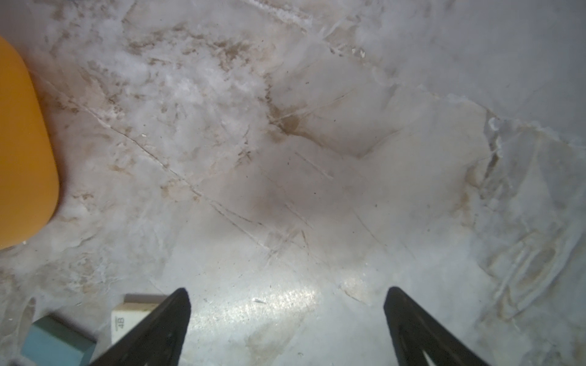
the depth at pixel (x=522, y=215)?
It's about 133mm away.
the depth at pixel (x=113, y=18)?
It's about 144mm away.
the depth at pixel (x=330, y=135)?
It's about 138mm away.
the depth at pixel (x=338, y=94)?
It's about 137mm away.
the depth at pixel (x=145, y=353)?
It's about 67mm away.
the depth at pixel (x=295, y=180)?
It's about 141mm away.
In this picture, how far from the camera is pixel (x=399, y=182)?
137mm.
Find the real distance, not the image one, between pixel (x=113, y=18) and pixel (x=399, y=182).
About 224mm apart.
